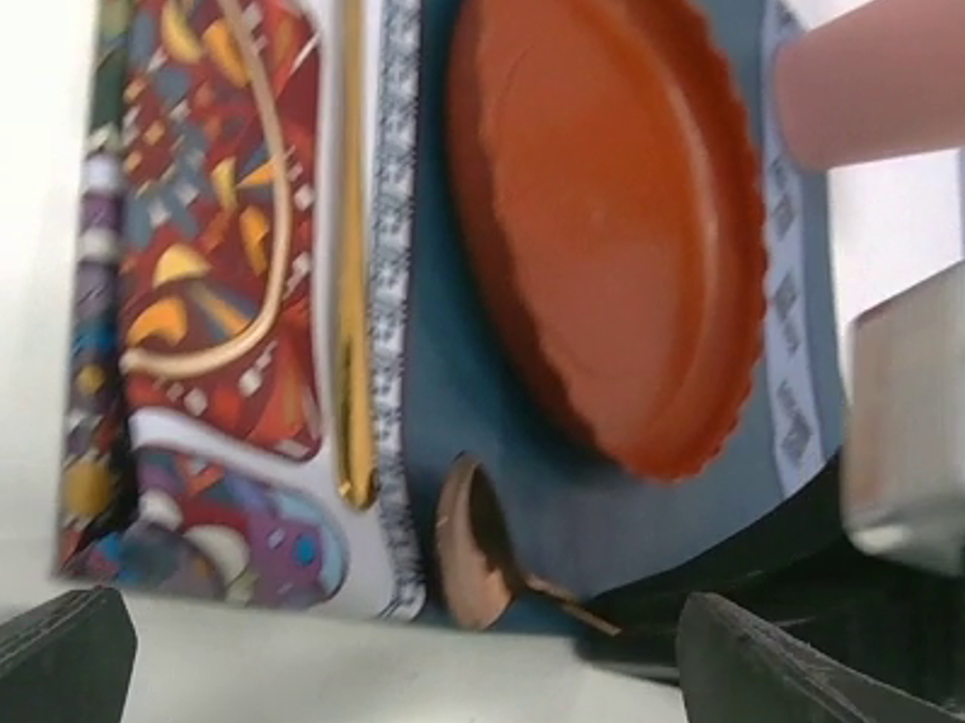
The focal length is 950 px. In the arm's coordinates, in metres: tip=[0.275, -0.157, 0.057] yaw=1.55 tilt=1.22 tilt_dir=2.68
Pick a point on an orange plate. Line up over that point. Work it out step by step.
Orange plate: pixel (603, 160)
Going straight down, the gripper lands at: (234, 607)
Offset right in the picture: about 0.145 m
Offset up in the picture: about 0.147 m
Picture right, in the arm's axes = (cos(yaw), sin(yaw)) = (cos(1.55), sin(1.55)) = (0.021, 1.000)
Picture up, in the arm's axes = (-sin(yaw), cos(yaw)) = (-1.000, 0.021)
Move = offset right * picture right + offset up * picture up = 0.145 * (0.021, 1.000) + 0.147 * (-1.000, 0.021) = (-0.144, 0.148) m
New position = tip + move = (0.275, -0.157) + (-0.144, 0.148) = (0.131, -0.009) m
Distance to move = sqrt((-0.144)^2 + 0.148^2) = 0.206 m
Lined up to begin with (within 0.02 m)? 0.206 >= 0.02, so no
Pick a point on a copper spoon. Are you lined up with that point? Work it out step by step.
Copper spoon: pixel (484, 579)
Going straight down, the gripper lands at: (234, 607)
Offset right in the picture: about 0.068 m
Offset up in the picture: about 0.008 m
Picture right, in the arm's axes = (cos(yaw), sin(yaw)) = (cos(1.55), sin(1.55)) = (0.021, 1.000)
Picture up, in the arm's axes = (-sin(yaw), cos(yaw)) = (-1.000, 0.021)
Move = offset right * picture right + offset up * picture up = 0.068 * (0.021, 1.000) + 0.008 * (-1.000, 0.021) = (-0.007, 0.068) m
New position = tip + move = (0.275, -0.157) + (-0.007, 0.068) = (0.268, -0.089) m
Distance to move = sqrt((-0.007)^2 + 0.068^2) = 0.068 m
Lined up (within 0.02 m)? 0.068 >= 0.02, so no
